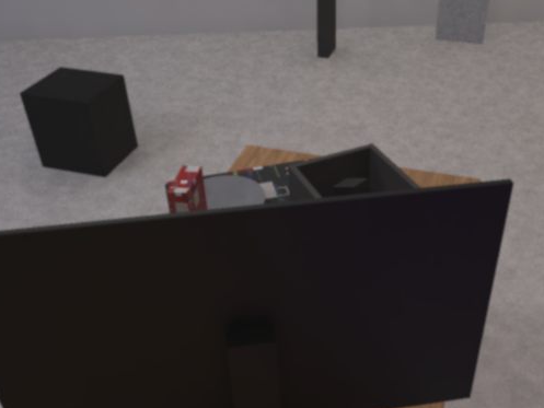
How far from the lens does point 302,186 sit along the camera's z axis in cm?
124.9

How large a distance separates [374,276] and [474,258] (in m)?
0.116

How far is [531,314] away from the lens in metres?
2.110

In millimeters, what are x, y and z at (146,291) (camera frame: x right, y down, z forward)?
(-131, 92, 675)

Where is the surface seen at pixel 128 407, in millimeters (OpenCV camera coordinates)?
(-171, 245, 779)

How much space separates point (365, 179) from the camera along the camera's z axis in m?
1.218

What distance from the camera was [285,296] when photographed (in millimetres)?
701

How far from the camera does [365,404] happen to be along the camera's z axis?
0.829m

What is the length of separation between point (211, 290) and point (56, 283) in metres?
0.155

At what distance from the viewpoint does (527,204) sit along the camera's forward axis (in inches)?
103.37

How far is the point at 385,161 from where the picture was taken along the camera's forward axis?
129.3 centimetres

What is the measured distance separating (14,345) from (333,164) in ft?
2.567

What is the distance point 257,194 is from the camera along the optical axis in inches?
55.27

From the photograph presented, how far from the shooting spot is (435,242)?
67.7 cm

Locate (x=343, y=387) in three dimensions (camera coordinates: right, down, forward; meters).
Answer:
(0.091, 0.236, 0.804)

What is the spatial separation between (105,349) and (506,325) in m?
1.693
